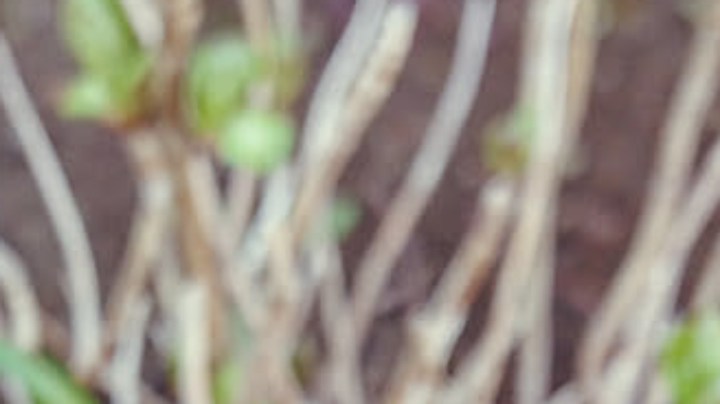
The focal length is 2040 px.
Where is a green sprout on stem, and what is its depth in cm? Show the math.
Location: (240, 102)
Endpoints: (214, 36), (271, 170)
Span in the image = √((271 − 214)² + (170 − 36)²) = 146 px
Actual span ≈ 2.7 cm
Depth = focal length × actual span ÷ span in the image = 2040 × 2.7 ÷ 146 = 37.7 cm
